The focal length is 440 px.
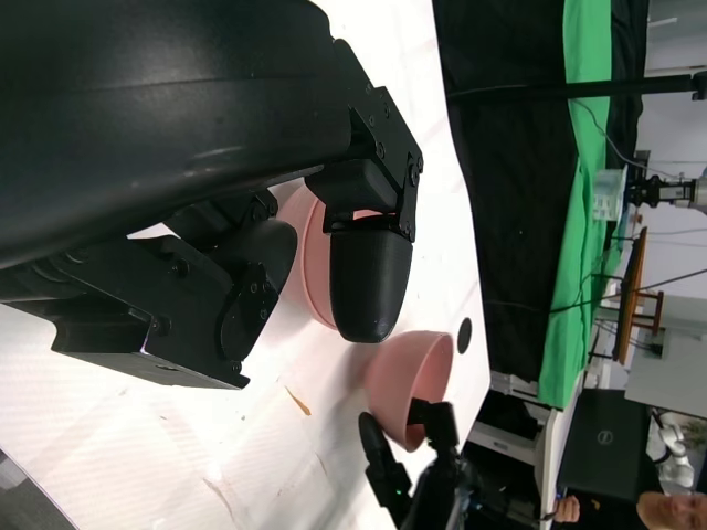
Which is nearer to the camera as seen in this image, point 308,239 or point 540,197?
point 308,239

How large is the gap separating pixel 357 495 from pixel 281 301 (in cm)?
27.6

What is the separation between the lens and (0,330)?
193 millimetres

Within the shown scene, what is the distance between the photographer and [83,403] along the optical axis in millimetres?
229

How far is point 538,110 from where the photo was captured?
75.4 cm

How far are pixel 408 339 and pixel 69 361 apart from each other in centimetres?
28.7

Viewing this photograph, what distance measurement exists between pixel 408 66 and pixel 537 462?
1438 mm

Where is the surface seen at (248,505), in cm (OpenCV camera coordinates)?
(-8.8, 19.0, 34.3)

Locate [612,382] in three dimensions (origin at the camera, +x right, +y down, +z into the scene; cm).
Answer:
(121.9, 56.8, 209.2)

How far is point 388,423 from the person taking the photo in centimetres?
39.3

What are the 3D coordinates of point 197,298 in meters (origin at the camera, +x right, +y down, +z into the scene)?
(-0.034, 0.007, 0.093)

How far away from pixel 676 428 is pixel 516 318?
2.19m

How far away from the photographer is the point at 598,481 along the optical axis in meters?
1.48

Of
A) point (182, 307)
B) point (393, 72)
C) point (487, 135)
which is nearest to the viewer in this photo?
point (182, 307)

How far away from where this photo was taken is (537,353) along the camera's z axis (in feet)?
3.69

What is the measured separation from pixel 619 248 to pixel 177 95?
1.59m

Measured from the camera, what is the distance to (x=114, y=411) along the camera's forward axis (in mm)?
243

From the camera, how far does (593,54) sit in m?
0.70

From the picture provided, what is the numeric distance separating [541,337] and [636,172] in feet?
1.99

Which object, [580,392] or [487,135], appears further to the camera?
[580,392]

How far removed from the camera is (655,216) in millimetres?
1829

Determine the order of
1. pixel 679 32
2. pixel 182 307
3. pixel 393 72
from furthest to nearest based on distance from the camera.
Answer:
pixel 679 32, pixel 393 72, pixel 182 307
